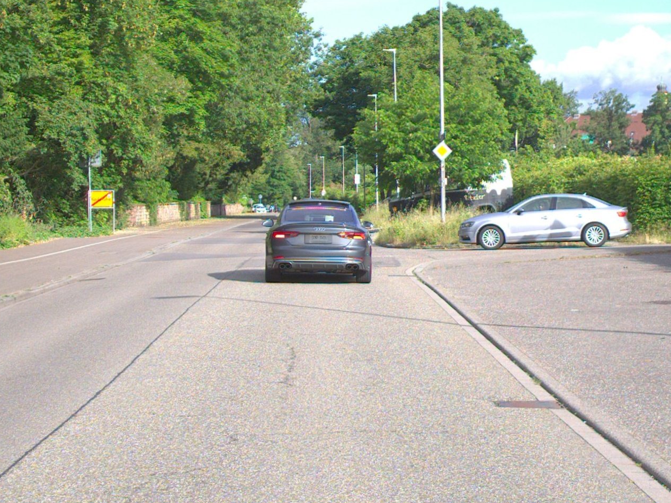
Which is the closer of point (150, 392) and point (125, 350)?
point (150, 392)

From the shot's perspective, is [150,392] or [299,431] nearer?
[299,431]

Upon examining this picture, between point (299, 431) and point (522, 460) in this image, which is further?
point (299, 431)

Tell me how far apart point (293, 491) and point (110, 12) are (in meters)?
64.3

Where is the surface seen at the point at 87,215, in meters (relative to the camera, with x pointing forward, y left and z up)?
(73.98, 10.10, 1.47)

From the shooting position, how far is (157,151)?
74321mm

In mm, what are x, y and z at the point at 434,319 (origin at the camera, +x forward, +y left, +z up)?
(23434, -1279, -876)

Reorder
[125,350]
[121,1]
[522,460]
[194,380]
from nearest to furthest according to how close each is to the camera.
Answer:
[522,460] → [194,380] → [125,350] → [121,1]

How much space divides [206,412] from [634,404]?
10.8 ft

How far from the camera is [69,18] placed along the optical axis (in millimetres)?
68204

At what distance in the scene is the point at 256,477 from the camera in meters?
10.2

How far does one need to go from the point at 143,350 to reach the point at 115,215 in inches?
2372

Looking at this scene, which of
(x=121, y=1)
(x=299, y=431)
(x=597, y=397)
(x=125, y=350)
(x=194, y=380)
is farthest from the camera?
(x=121, y=1)

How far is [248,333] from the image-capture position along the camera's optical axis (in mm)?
20772

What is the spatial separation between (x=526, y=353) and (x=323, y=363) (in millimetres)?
2216

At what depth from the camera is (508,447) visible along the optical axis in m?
11.6

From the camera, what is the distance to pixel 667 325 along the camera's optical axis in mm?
20806

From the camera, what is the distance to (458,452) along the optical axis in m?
11.4

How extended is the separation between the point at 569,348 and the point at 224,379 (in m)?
4.63

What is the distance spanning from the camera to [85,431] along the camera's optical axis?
12377mm

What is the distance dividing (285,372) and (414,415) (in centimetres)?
322

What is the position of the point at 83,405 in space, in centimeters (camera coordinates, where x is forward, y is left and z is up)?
(1394, 193, -118)

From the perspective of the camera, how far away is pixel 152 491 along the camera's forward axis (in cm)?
969
